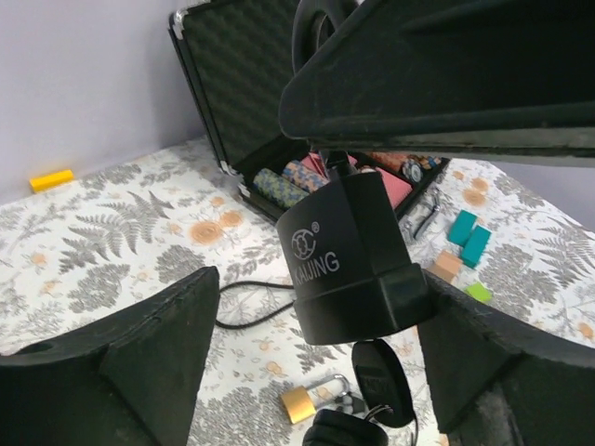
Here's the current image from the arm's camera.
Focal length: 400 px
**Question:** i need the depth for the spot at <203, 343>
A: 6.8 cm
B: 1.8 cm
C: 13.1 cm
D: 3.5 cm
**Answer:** C

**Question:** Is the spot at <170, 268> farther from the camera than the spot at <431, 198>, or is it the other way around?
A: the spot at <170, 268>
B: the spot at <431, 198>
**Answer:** B

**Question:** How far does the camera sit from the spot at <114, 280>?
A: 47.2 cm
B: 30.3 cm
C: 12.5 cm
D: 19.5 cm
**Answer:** A

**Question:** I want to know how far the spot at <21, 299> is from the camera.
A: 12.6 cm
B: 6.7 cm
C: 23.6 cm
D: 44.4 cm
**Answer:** D

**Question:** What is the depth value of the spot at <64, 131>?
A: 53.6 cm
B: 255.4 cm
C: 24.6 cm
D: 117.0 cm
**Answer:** A

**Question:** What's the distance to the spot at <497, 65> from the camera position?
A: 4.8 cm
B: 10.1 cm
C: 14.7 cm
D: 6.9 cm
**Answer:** D

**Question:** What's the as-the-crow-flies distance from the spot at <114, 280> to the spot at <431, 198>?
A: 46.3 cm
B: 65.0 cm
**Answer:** A

